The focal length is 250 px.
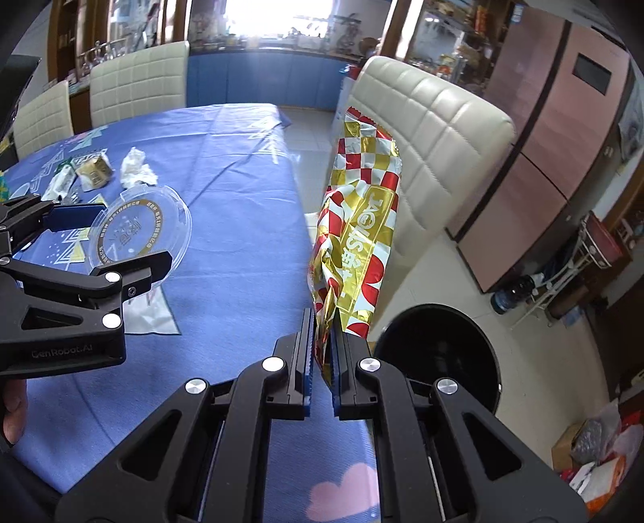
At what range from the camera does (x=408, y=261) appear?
0.37 meters

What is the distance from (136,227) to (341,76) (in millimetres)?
3243

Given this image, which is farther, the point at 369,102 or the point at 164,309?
the point at 369,102

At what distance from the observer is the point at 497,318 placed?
121.4 cm

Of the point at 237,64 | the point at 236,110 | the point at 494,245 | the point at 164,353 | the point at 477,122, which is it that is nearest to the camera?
the point at 164,353

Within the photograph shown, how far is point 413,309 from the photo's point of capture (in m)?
0.32

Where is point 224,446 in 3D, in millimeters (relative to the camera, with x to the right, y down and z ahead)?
(-22, 44, 42)

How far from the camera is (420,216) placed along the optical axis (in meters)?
0.32

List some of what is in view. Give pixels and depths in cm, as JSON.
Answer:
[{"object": "red-and-gold foil wrapper", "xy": [358, 225], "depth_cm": 16.3}, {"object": "black bin", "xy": [442, 354], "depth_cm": 38.5}]

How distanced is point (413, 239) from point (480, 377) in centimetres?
25.2

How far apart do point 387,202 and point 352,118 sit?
0.07 meters

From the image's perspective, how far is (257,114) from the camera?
49.5cm

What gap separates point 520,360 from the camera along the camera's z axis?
40.95 inches

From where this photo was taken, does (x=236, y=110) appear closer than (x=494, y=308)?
Yes

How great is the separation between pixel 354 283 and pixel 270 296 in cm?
11.2

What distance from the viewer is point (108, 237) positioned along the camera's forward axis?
13.1 centimetres

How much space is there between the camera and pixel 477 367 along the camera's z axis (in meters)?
0.32

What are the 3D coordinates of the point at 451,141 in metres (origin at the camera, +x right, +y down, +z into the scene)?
(0.164, -0.147, 0.257)
